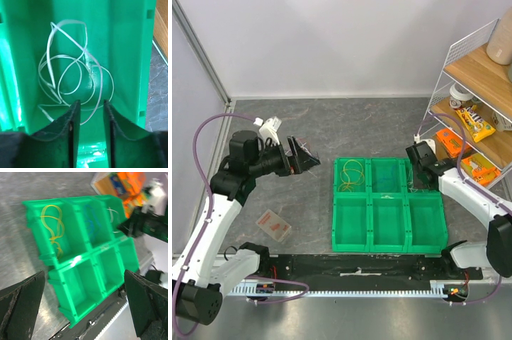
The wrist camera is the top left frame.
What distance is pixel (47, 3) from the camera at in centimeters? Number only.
17.6

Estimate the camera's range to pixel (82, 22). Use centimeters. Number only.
18.7

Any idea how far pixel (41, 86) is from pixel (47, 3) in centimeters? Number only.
9.8

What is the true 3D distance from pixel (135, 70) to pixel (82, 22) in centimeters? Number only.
9.2

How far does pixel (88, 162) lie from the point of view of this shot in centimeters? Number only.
15.2

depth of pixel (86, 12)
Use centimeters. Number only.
18.3

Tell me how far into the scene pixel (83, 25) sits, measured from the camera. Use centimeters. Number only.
18.8

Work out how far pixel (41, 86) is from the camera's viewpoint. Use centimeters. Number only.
20.2

